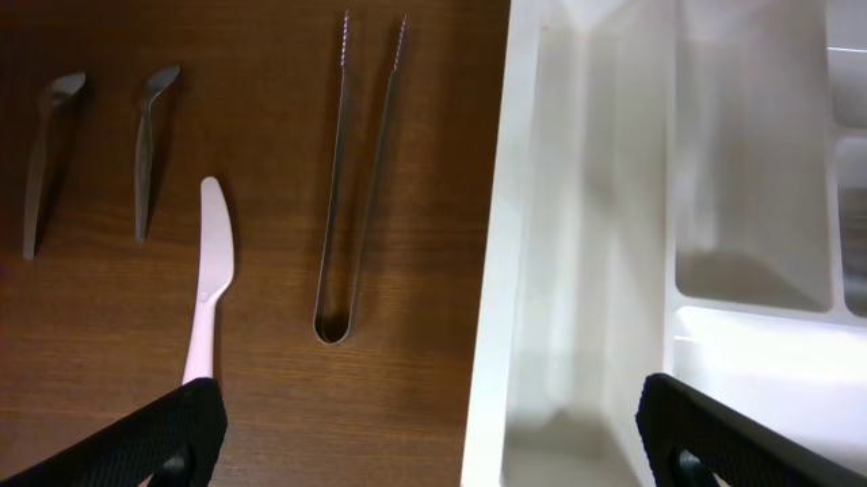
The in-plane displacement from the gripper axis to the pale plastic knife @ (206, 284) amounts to 14.2 centimetres left and 7.0 centimetres down.
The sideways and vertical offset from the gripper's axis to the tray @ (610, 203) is 11.2 centimetres right and 2.7 centimetres down.
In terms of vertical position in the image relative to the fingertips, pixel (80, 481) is further down.
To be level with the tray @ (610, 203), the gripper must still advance 19.1 centimetres.
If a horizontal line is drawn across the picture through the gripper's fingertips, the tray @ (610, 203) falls above it.
